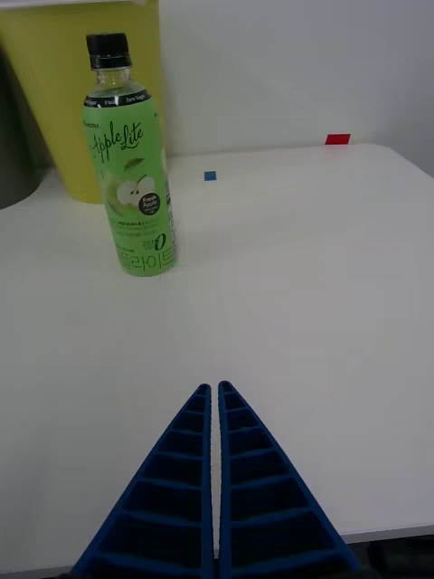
Query: How long is the PET bottle seen at column 131, row 172 in actual size (millimeters)? No need to be exact.
Result: Based on the photo, the length of the PET bottle seen at column 131, row 172 is estimated at 202 millimetres.
Query: I'm about to grab the PET bottle seen at column 131, row 172. How wide is it (millimeters)? No need to be exact.
Result: To grasp the PET bottle seen at column 131, row 172, the gripper must open about 59 millimetres.
Query: How far from the camera would you say the PET bottle seen at column 131, row 172 is (millimeters)? No need to be exact.
Result: From the lens, the PET bottle seen at column 131, row 172 is about 296 millimetres away.
